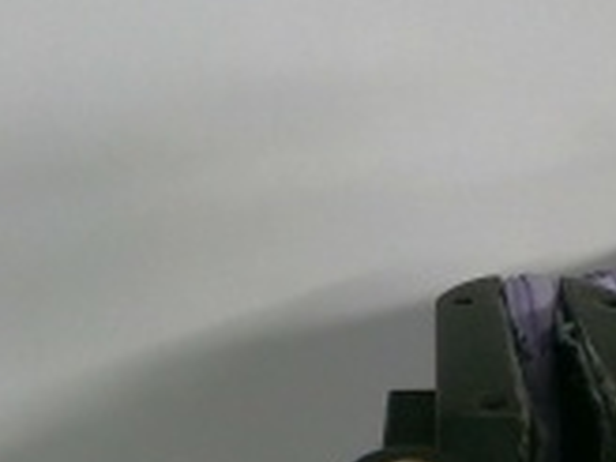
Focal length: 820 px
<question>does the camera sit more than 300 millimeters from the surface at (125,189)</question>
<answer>nope</answer>
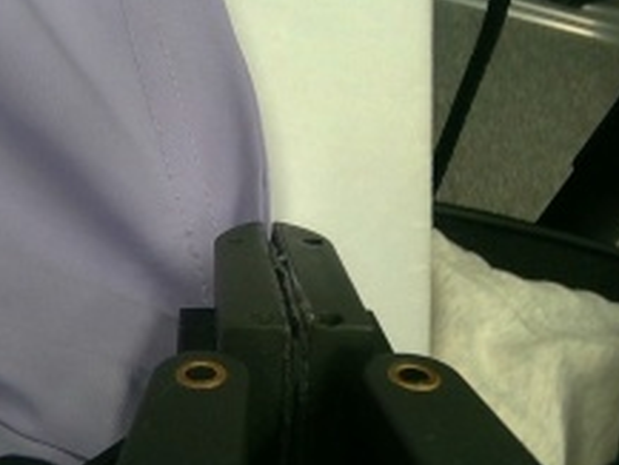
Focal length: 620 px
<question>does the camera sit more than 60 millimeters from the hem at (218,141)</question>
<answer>yep</answer>
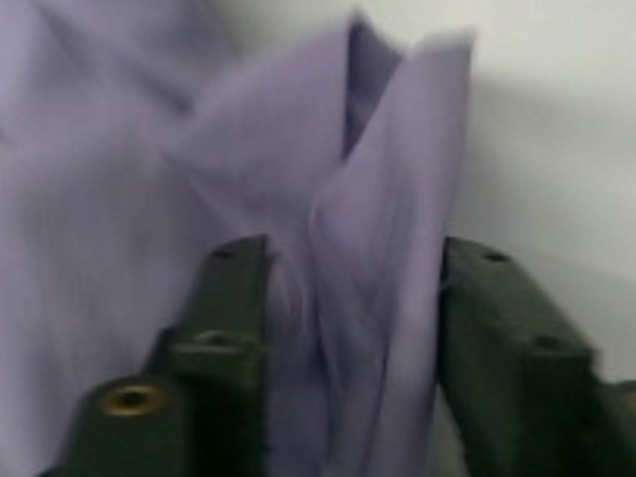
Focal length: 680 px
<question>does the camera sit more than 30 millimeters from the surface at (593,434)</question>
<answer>yep</answer>
